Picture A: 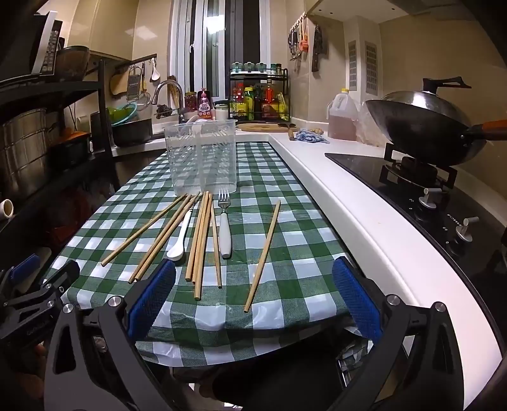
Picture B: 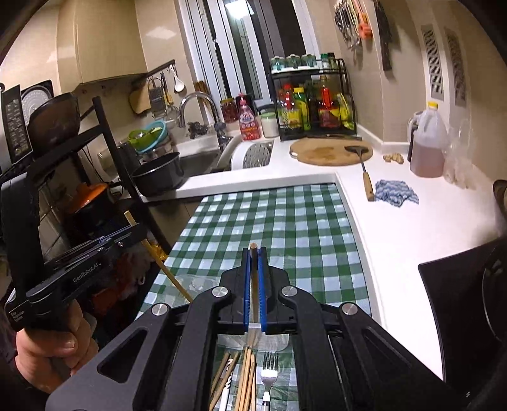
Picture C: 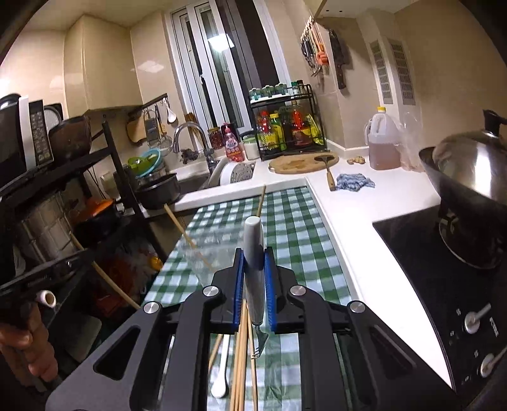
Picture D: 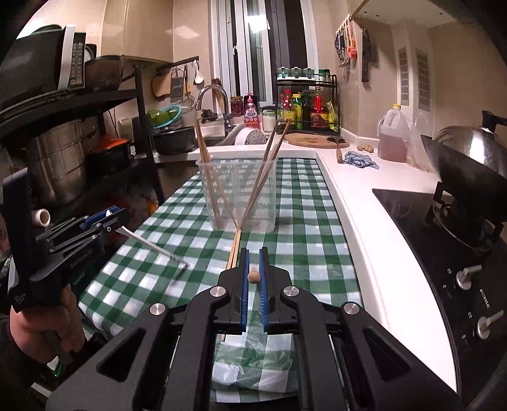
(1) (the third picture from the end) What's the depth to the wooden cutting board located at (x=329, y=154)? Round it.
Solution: 67 cm
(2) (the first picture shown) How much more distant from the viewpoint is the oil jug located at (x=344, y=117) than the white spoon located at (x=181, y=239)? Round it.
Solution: 48 cm
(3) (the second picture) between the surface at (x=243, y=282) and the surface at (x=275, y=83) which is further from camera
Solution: the surface at (x=275, y=83)
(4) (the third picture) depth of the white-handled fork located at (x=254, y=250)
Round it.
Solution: 11 cm
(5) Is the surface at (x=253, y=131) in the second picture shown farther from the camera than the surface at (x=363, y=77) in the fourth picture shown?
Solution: yes
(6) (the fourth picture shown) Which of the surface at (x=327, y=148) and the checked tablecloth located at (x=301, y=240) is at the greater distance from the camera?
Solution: the surface at (x=327, y=148)
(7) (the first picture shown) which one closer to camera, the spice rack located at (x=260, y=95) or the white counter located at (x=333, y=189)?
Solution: the white counter
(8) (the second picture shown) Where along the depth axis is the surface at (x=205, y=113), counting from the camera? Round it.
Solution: 114 cm
